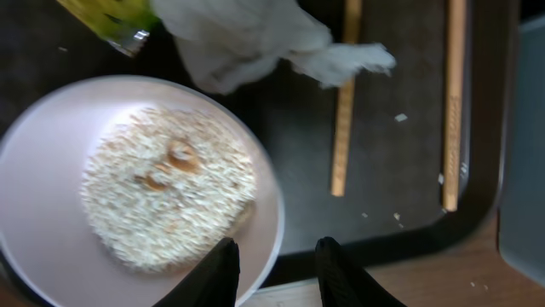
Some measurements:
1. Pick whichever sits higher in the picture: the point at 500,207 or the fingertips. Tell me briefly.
The point at 500,207 is higher in the picture.
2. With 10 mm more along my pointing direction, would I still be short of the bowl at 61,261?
Yes.
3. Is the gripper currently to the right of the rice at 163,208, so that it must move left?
Yes.
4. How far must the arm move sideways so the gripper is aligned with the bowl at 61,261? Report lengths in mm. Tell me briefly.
For the bowl at 61,261: 105 mm to the left.
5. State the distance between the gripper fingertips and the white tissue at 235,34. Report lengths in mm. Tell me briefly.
About 96 mm straight-line.
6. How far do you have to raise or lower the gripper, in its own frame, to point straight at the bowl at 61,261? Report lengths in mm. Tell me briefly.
The gripper should go 36 mm down.
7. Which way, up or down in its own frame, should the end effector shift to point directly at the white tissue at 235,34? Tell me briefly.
The gripper should go up.
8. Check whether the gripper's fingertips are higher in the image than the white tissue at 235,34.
No.
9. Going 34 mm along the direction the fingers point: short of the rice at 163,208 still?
Yes.
